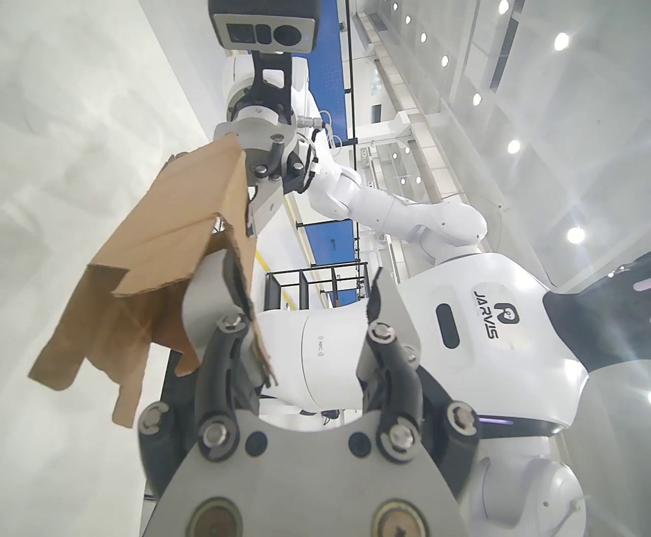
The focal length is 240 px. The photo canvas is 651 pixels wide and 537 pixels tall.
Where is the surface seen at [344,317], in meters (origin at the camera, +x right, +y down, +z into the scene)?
(0.066, 0.087, 0.484)

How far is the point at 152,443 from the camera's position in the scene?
0.062m

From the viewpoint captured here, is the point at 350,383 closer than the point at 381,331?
No

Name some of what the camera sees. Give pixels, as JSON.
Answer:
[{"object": "carton", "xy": [167, 224]}]

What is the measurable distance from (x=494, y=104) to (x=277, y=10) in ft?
18.421

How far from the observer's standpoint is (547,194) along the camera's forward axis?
11.209ft

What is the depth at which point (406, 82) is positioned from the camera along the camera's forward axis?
5725mm

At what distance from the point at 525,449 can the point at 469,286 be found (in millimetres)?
239

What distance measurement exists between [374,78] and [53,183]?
7.397 metres

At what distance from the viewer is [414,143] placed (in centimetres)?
569.9

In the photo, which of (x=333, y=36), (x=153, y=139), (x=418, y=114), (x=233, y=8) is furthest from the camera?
(x=418, y=114)

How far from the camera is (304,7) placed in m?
0.131

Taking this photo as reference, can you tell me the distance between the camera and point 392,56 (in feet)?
18.968

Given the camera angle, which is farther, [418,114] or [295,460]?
[418,114]

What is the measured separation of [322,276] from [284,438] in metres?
3.651

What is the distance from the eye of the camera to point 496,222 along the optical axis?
170.69 inches

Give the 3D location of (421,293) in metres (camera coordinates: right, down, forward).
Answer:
(0.189, 0.035, 0.415)

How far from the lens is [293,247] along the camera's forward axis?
12.557 ft
